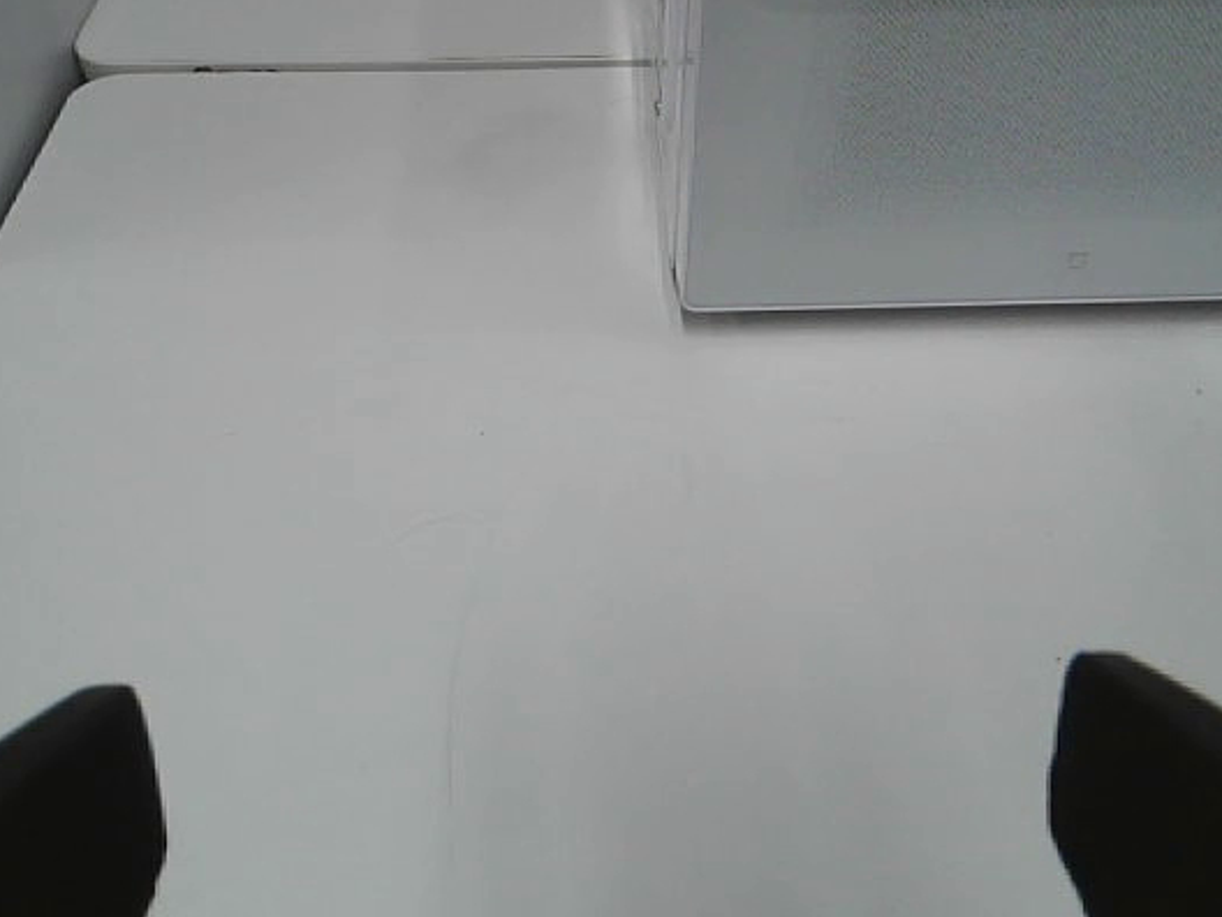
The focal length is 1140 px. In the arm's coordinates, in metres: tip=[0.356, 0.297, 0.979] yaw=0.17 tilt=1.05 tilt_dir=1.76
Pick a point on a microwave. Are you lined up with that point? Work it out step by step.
Microwave: pixel (984, 156)
Spot straight below the gripper: below the picture
Offset right in the picture ≈ 0.156 m
Offset up in the picture ≈ 0.364 m
Picture right, in the arm's axes = (cos(yaw), sin(yaw)) = (cos(0.17), sin(0.17)) = (0.986, 0.169)
Picture up, in the arm's axes = (-sin(yaw), cos(yaw)) = (-0.169, 0.986)
Move = offset right · picture right + offset up · picture up = 0.156 · (0.986, 0.169) + 0.364 · (-0.169, 0.986) = (0.092, 0.385) m
Target = tip + move = (0.356, 0.297) + (0.092, 0.385) = (0.448, 0.682) m
Distance to move = √(0.092² + 0.385²) = 0.396 m
Lined up (within 0.02 m)? 0.396 ≥ 0.02, so no
